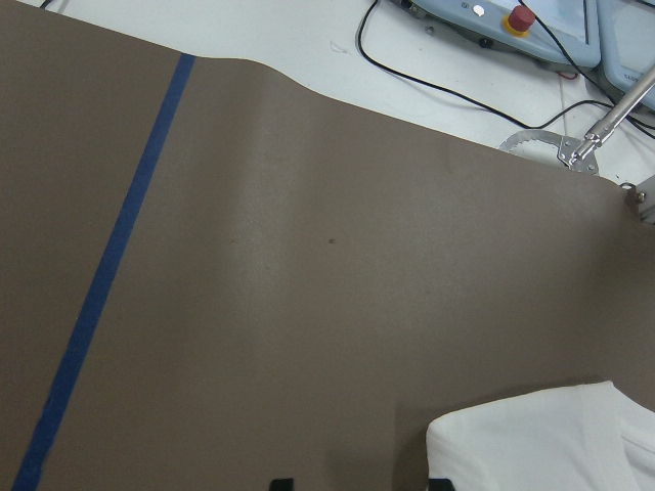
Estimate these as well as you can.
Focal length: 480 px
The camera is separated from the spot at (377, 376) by 10.8 inches.
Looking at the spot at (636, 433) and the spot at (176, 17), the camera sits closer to the spot at (636, 433).
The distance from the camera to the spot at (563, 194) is 14.8 inches.
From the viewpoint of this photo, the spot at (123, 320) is 9.8 inches away.
